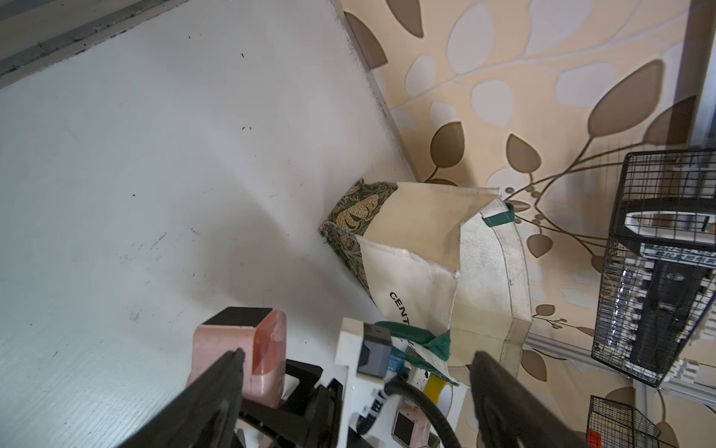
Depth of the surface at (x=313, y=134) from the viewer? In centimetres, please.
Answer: approximately 38.7cm
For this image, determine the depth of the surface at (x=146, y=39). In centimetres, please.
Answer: approximately 25.0cm
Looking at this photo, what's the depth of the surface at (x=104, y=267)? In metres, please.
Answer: approximately 0.234m
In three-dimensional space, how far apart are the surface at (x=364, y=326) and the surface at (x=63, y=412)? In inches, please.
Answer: approximately 10.9in
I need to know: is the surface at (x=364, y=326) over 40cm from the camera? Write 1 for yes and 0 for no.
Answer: 0
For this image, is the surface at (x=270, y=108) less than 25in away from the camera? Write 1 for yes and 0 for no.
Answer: 1
